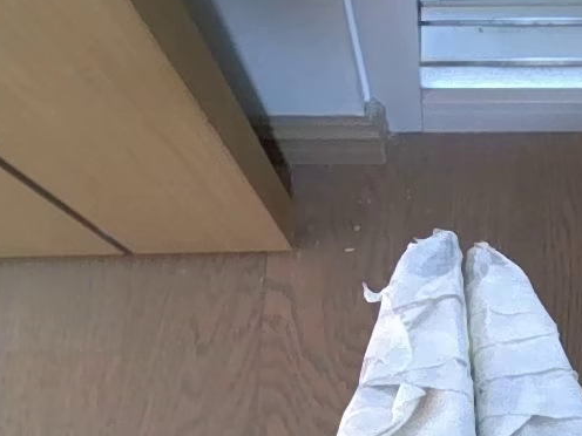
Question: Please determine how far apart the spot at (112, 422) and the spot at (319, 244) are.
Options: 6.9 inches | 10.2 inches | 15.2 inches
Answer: 10.2 inches

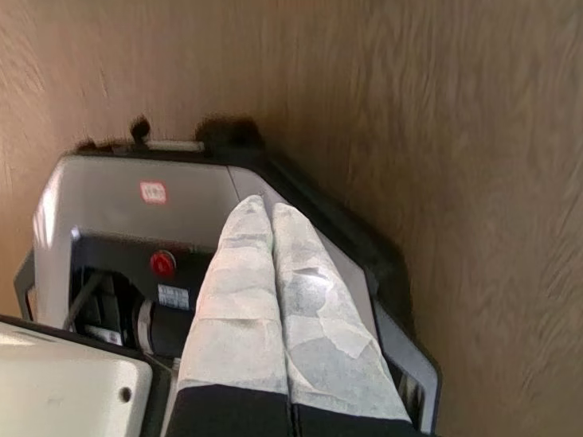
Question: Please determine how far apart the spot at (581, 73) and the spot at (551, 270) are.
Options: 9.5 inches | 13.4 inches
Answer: 9.5 inches

